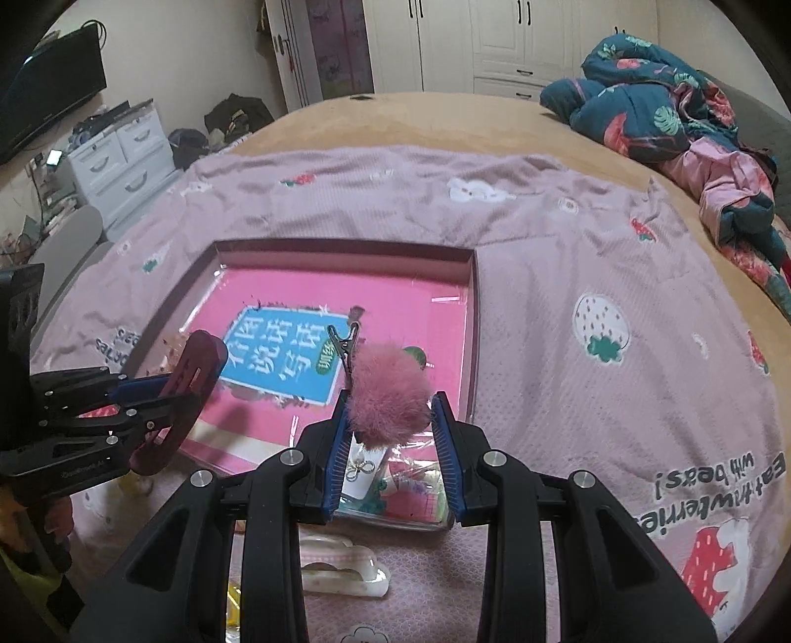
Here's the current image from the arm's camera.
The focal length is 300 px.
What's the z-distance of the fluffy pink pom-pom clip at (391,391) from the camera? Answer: It's roughly 4.4 in from the lens.
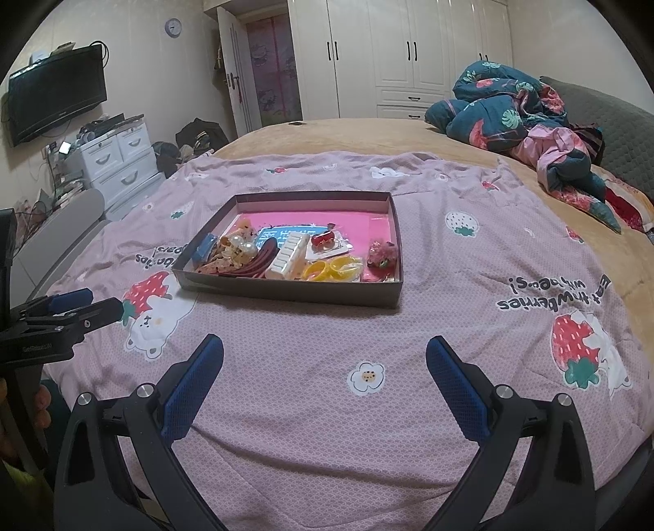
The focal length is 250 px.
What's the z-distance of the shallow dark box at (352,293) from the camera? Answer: It's roughly 10.6 in from the lens.
